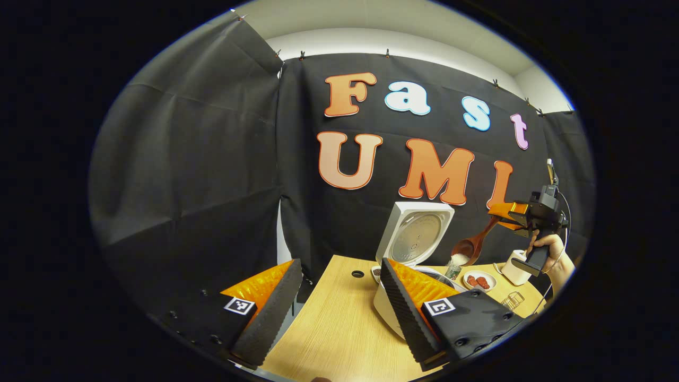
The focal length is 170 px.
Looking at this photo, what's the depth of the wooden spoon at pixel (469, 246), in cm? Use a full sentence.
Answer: The wooden spoon at pixel (469, 246) lies at roughly 31.4 centimeters from the camera.
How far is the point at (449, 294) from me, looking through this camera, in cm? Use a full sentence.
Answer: The point at (449, 294) is at a depth of 7.1 centimeters.
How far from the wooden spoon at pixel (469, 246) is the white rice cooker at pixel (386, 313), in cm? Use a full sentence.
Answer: distance from the white rice cooker at pixel (386, 313) to the wooden spoon at pixel (469, 246) is roughly 31.0 centimeters
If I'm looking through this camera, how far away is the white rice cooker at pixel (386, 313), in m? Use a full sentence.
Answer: The white rice cooker at pixel (386, 313) sits 0.355 meters from the camera.
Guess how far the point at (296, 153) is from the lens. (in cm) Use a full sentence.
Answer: From the viewpoint of this photo, the point at (296, 153) is 90.8 centimeters away.
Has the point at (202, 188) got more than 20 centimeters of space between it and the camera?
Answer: yes
